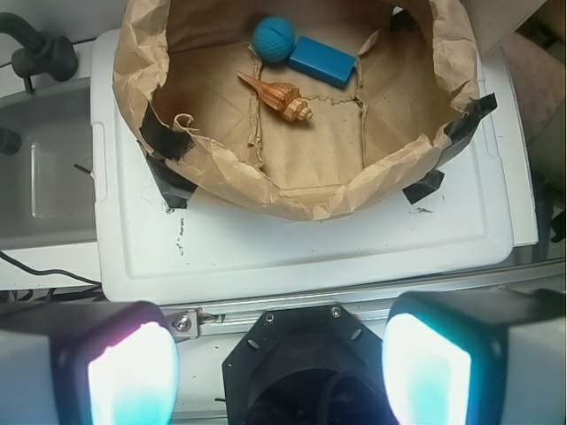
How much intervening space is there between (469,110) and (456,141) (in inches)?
0.75

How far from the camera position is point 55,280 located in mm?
294

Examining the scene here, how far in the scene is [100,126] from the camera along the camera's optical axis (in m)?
0.286

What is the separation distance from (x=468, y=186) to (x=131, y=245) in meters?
0.333

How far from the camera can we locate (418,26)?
10.27 inches

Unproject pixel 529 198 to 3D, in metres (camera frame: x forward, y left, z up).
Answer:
(0.273, -0.262, 0.018)

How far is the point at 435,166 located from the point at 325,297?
0.144m

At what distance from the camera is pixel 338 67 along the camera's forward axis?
0.273 meters

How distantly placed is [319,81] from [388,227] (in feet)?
0.519

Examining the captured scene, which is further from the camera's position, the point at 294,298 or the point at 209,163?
the point at 294,298

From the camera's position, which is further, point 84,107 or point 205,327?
point 84,107

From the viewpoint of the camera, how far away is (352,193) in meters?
0.158

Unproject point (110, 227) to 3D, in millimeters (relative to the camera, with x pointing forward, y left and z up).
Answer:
(282, 156, -11)

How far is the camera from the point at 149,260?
27.9 centimetres

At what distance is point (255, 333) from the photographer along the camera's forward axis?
256 mm

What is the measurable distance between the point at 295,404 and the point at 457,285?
0.634 feet

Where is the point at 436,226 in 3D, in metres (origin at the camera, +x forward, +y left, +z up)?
(0.274, -0.159, -0.009)

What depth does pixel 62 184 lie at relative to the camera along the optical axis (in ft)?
1.166

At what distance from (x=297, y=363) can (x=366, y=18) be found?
321 millimetres

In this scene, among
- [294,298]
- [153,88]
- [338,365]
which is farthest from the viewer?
[294,298]

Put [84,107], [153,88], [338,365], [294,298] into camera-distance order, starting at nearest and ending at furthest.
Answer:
[153,88] < [338,365] < [294,298] < [84,107]

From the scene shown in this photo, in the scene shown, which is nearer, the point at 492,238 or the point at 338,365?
the point at 338,365

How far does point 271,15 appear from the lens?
0.913 ft
